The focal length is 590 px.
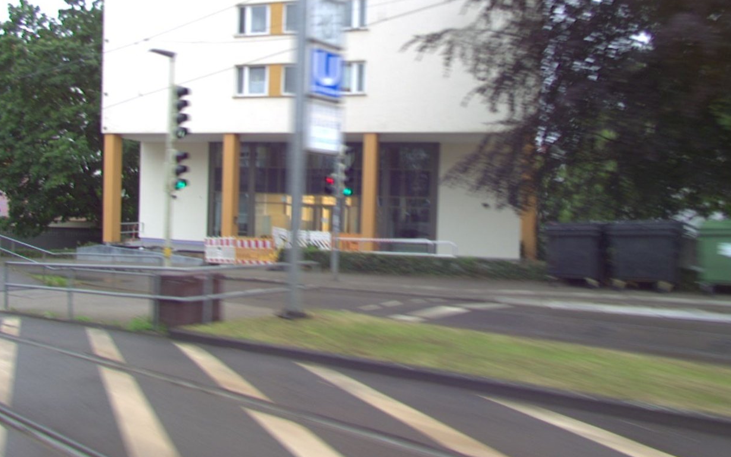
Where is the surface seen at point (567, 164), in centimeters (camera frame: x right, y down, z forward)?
(500, -156, 1508)

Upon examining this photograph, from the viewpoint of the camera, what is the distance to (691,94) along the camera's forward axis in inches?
541

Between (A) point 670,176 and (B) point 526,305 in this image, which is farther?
(A) point 670,176

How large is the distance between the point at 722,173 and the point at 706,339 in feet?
20.9

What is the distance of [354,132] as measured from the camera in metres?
25.0

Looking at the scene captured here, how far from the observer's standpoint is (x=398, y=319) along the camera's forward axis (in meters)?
10.5

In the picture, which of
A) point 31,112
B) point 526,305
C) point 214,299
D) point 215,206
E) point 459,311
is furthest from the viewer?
point 31,112

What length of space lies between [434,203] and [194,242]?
12.5m

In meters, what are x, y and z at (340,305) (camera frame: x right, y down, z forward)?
(-0.52, 1.54, 12.27)

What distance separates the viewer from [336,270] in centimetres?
1633

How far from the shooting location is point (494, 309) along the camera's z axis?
12313 mm

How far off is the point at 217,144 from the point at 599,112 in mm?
19021

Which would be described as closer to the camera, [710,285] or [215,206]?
[710,285]

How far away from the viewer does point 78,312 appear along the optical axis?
37.7ft

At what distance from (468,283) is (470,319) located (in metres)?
5.36

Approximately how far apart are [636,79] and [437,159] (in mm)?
13370

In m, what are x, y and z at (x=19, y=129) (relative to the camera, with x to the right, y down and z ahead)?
(-22.03, -6.13, 36.30)

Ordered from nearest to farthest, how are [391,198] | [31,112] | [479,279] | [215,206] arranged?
[479,279] < [391,198] < [215,206] < [31,112]

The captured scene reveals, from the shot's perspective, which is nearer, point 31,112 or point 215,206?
point 215,206

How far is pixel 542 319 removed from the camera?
1047cm

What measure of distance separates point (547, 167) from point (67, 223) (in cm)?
3988

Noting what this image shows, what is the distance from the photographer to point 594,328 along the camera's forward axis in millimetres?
9498

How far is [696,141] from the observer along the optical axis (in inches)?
513
